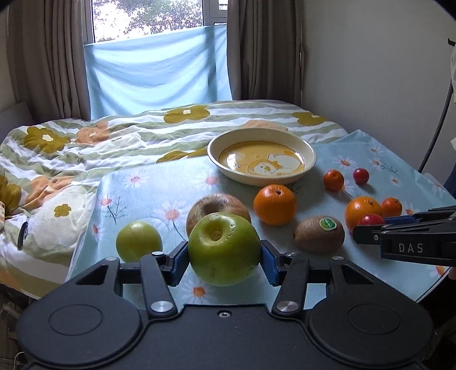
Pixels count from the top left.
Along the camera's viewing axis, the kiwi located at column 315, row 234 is 224 mm out.
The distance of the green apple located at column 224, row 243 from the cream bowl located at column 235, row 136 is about 358 mm.
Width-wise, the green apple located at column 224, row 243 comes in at 46 mm.
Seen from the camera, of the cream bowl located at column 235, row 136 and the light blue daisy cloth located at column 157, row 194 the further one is the cream bowl.
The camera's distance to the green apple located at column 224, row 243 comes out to 123 mm.
